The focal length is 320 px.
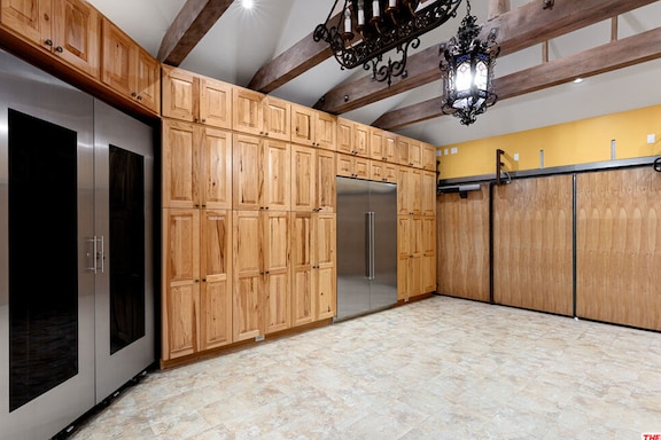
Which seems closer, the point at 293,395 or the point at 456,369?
the point at 293,395

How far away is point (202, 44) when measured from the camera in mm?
3325

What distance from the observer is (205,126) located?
3.20 m

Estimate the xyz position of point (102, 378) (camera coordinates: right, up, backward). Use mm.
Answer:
(-1653, -1153, -2274)

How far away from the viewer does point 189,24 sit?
8.12 ft

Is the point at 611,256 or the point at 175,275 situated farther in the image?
the point at 611,256

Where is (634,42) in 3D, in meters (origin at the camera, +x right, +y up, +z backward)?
(2.92, 1.71, -3.18)

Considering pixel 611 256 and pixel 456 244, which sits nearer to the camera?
pixel 611 256

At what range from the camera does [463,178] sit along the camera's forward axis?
5739 millimetres

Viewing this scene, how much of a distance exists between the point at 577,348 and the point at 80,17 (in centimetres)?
521

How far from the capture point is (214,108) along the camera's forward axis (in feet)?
10.6

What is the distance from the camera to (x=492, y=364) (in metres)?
3.04

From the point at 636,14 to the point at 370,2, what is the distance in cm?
350

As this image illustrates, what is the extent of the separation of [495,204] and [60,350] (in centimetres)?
568

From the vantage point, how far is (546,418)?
2182 millimetres

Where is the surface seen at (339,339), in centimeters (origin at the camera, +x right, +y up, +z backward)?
(10, -141, -374)

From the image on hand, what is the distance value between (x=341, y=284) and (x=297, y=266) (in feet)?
2.66

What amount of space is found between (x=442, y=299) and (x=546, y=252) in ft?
5.85

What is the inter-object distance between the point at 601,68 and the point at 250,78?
3.76 metres

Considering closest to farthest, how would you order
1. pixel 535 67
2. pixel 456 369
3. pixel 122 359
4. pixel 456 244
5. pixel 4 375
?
pixel 4 375 < pixel 122 359 < pixel 456 369 < pixel 535 67 < pixel 456 244

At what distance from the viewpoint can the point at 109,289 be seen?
2.36m

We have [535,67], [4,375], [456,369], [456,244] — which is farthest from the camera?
[456,244]

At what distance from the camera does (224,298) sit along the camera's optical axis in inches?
128
